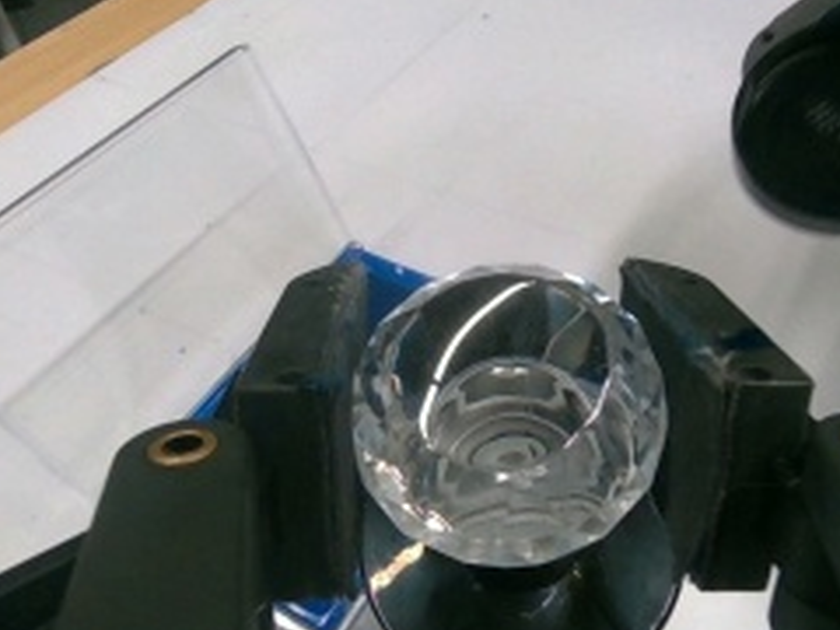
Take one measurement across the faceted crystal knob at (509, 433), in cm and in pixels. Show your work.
Physical size ≈ 3.7 cm
Edges: (509, 267), (509, 565)
Size in pixels = 565 − 267 = 298 px
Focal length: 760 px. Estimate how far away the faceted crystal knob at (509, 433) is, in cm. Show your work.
Depth = focal length × physical size ÷ size in pixels = 760 × 3.7 ÷ 298 = 9.4 cm
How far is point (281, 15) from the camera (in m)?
0.451
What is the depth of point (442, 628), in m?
0.104
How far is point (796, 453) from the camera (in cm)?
8.3
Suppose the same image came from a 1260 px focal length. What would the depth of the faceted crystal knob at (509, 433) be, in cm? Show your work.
Depth = focal length × physical size ÷ size in pixels = 1260 × 3.7 ÷ 298 = 15.6 cm
